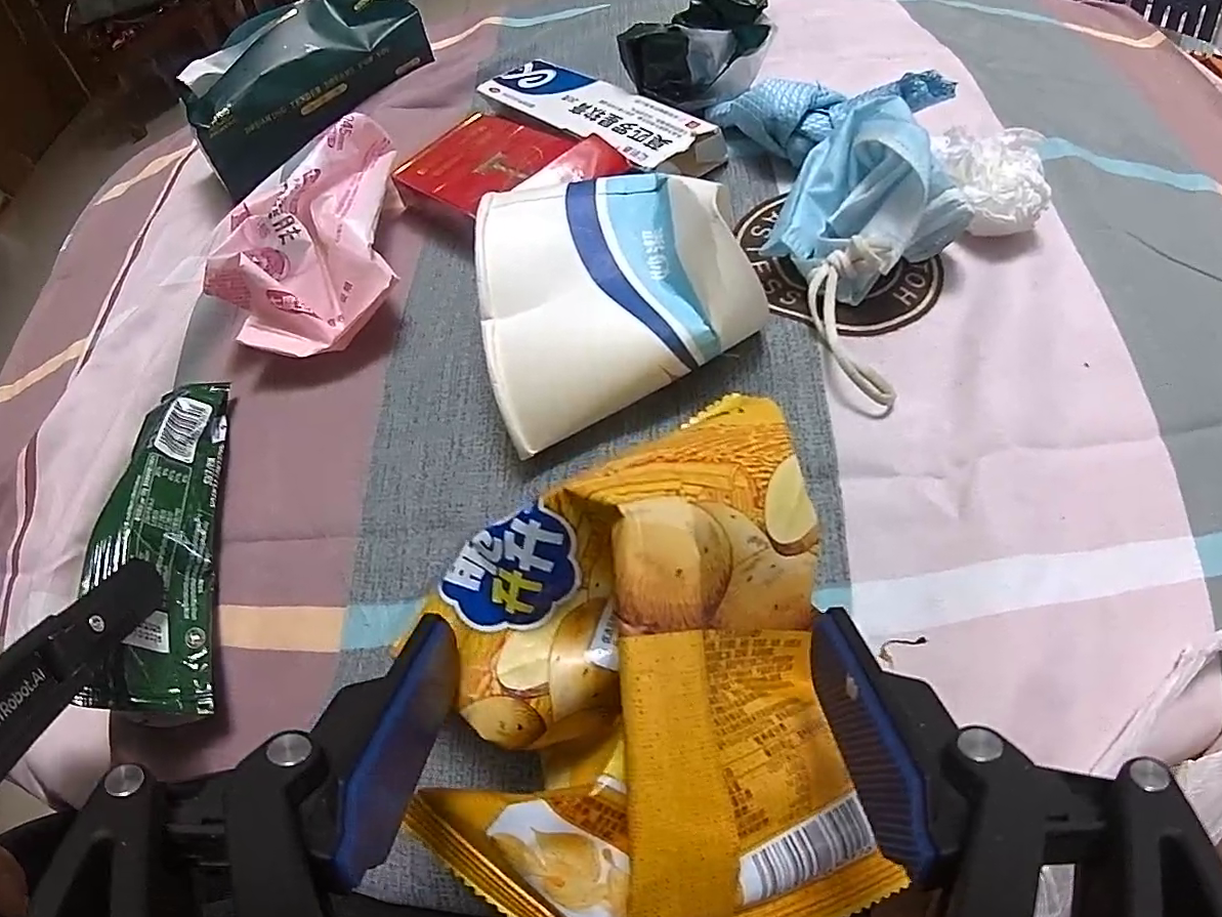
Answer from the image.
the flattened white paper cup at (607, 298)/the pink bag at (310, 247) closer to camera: flattened white paper cup
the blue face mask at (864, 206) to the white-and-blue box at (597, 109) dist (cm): 13.5
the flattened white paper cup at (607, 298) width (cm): 8.1
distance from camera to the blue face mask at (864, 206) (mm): 198
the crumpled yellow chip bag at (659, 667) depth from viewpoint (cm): 10.8
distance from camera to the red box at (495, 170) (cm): 24.5
